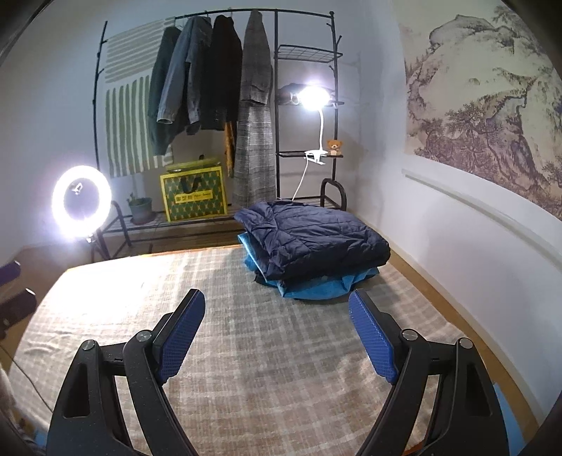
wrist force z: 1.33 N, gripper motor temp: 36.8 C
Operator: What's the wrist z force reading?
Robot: 1.33 N
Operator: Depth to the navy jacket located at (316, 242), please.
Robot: It's 41.5 centimeters away.
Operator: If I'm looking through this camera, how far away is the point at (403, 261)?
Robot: The camera is 114.5 centimeters from the point at (403, 261).
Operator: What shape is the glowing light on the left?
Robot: It's a ring, with a dark open center.
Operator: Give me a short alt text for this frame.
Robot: A robot gripper's view of a folded quilted item on a checked bed cover, with a clothes rack and bright lights behind.
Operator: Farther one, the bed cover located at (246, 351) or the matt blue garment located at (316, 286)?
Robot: The matt blue garment sits farther back.
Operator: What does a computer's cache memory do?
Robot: It keeps frequently used data close to the processor so it can be fetched faster.
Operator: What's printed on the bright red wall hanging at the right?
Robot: The hanging on the right isn't bright red; it's beige with a landscape of rocks and trees.
